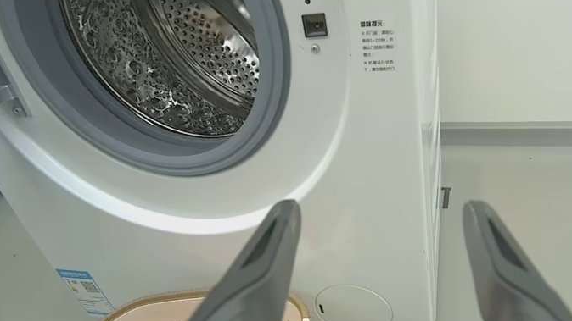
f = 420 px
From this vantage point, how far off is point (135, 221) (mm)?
564 millimetres
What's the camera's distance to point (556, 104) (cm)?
86.2 centimetres
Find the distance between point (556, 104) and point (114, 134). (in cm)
87.4 centimetres
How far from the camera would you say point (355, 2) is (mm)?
336 millimetres
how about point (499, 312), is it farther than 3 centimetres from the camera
yep
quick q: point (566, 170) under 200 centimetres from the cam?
yep
